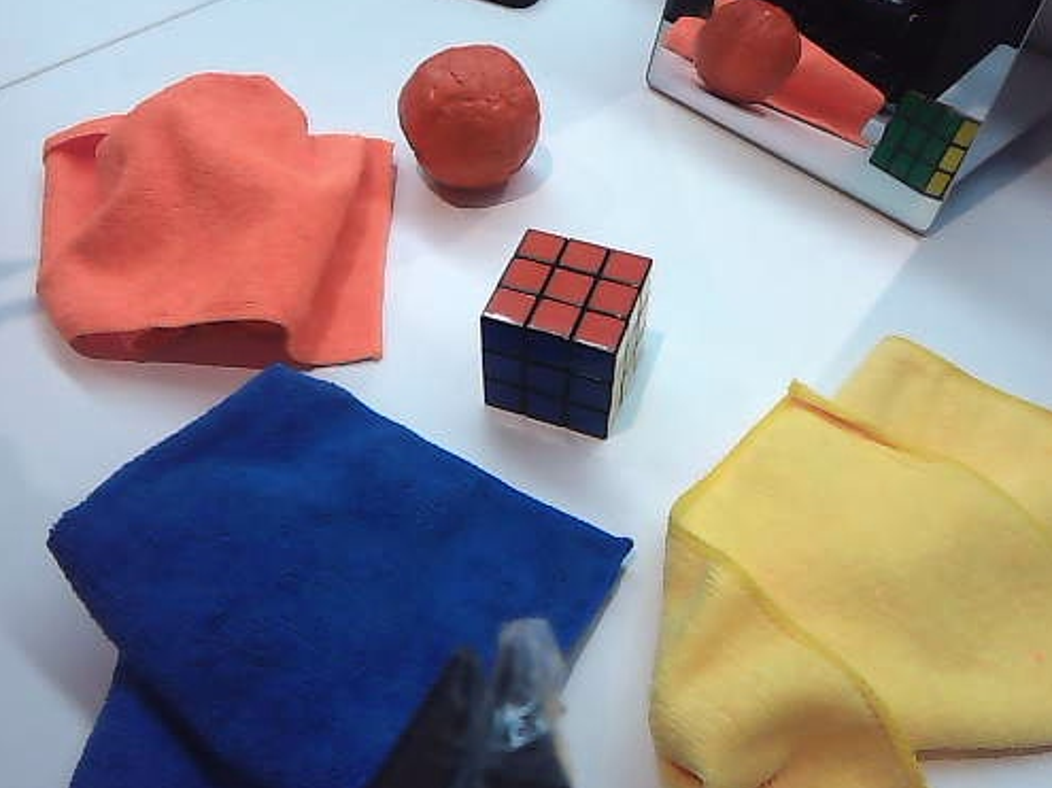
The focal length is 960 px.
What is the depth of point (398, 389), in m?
0.43
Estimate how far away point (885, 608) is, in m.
0.34
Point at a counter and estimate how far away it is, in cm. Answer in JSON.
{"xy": [783, 272], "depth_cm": 48.8}
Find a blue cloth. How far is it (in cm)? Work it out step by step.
Location: (315, 570)
Edge pixels: (73, 586), (613, 586)
Span in pixels = 613 - 73 = 540 px
Physical span: about 18.4 cm
Depth = focal length * physical span / span in pixels = 960 * 18.4 / 540 = 32.7 cm
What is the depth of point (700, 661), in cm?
30.7
